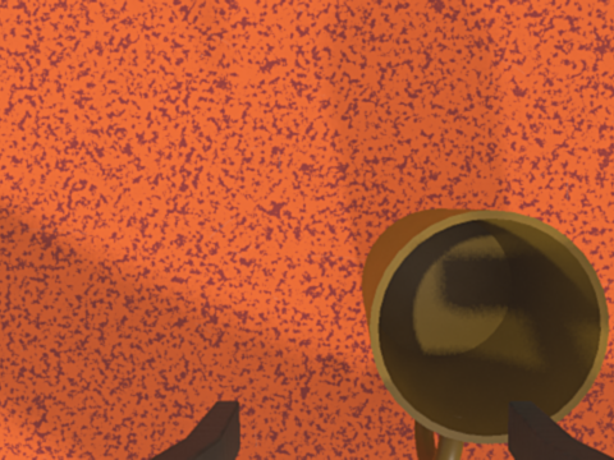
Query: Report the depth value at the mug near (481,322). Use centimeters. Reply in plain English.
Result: From the viewpoint of this photo, the mug near (481,322) is 23.0 centimeters away.
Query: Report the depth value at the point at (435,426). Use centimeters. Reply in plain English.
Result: From the viewpoint of this photo, the point at (435,426) is 15.3 centimeters away.
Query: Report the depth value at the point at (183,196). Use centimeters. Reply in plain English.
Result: From the viewpoint of this photo, the point at (183,196) is 24.6 centimeters away.
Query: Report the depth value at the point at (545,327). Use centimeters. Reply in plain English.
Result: From the viewpoint of this photo, the point at (545,327) is 18.4 centimeters away.
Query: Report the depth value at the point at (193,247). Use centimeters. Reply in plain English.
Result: From the viewpoint of this photo, the point at (193,247) is 24.7 centimeters away.
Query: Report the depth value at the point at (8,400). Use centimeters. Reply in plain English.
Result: From the viewpoint of this photo, the point at (8,400) is 26.3 centimeters away.
